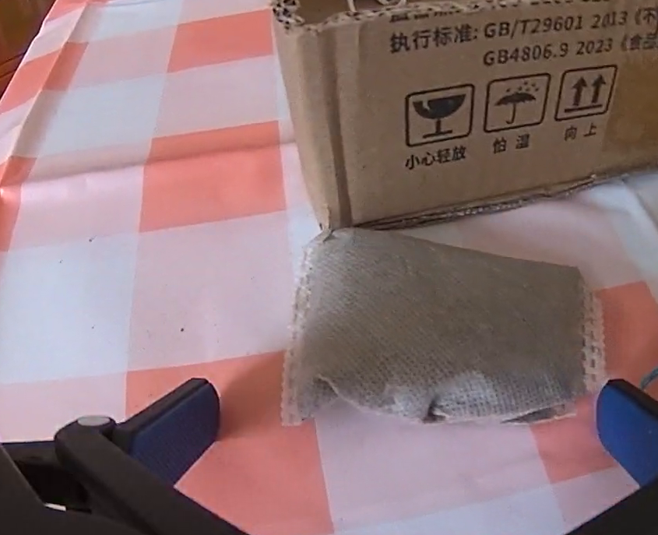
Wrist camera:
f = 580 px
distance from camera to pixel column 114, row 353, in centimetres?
Around 16.9 cm.

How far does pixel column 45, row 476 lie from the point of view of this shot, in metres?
Around 0.087 m.

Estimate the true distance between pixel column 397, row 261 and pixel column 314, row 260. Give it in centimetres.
Around 2.7 cm.

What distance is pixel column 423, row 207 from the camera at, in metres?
Around 0.184 m.

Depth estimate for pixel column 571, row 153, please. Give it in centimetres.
Around 17.7 cm.

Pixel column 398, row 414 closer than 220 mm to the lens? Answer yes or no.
Yes.

